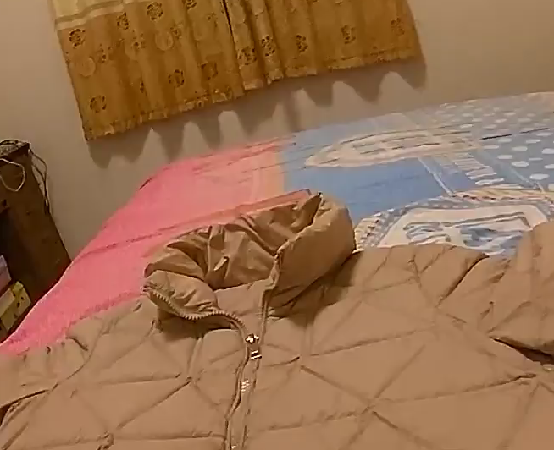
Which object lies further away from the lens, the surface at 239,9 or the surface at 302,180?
surface at 239,9
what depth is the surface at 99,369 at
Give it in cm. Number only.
42.8
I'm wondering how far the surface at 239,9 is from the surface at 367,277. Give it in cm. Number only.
189.9
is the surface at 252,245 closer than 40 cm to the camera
no
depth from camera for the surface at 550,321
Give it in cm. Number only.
31.0
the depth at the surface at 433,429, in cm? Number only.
26.8
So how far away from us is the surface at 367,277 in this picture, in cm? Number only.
47.4
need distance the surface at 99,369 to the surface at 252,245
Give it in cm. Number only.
21.5
